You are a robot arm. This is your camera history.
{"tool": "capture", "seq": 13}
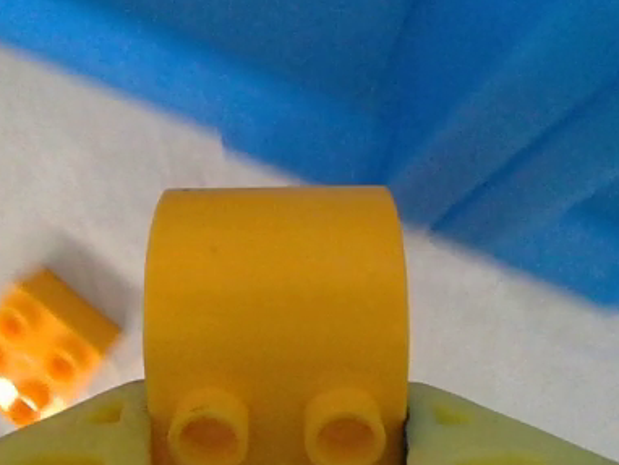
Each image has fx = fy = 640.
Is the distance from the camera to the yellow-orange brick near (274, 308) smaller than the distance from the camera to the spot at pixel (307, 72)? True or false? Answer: true
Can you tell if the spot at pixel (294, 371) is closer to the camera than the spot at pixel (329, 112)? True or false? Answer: true
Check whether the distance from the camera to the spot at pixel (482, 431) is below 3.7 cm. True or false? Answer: false
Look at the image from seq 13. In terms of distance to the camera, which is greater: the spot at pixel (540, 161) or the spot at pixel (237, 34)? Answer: The farther one is the spot at pixel (237, 34).
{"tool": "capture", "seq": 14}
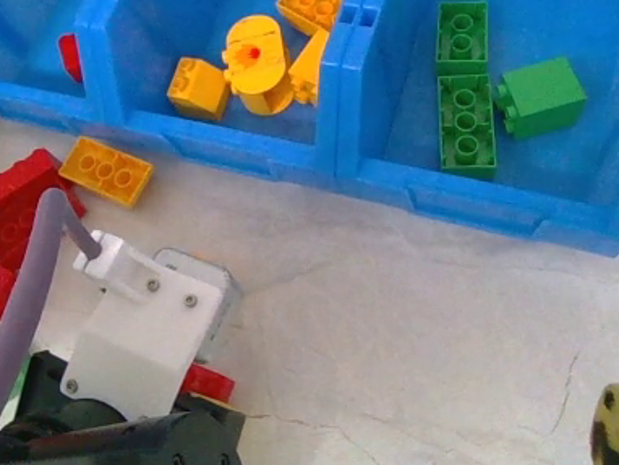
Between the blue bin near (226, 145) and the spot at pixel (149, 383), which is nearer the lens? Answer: The nearer one is the spot at pixel (149, 383).
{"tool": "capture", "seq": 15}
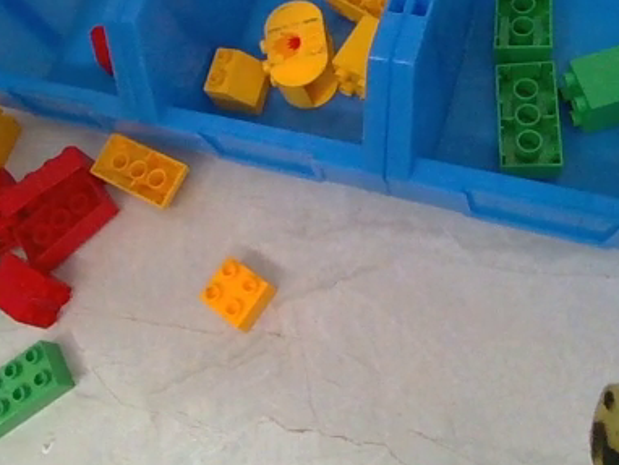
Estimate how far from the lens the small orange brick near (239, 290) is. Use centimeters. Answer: Approximately 37.0 cm.
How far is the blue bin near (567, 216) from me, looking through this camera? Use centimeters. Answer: 31.2 cm, roughly.
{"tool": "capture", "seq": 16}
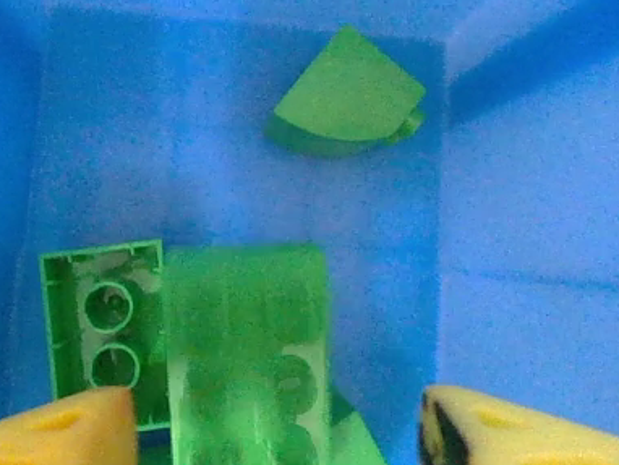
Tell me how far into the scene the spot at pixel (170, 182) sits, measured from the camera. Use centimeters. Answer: I'd estimate 18.9 cm.
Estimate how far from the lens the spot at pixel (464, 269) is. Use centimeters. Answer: 18.3 cm from the camera.
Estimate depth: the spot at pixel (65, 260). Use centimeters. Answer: Close to 16.5 cm.
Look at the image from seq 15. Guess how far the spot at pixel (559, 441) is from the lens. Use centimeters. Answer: Around 33.0 cm.
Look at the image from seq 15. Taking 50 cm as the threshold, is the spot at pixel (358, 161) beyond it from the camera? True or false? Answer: false
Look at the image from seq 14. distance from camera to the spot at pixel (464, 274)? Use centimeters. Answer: Its depth is about 38.5 cm.
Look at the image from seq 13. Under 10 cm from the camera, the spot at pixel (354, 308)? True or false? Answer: true
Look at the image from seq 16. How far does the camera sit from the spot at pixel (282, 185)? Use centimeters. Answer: Estimated at 19.4 cm.
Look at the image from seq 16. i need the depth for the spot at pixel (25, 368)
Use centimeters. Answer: It's roughly 17.9 cm from the lens.
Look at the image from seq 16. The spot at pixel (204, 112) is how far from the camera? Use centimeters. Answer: Its depth is about 19.0 cm.
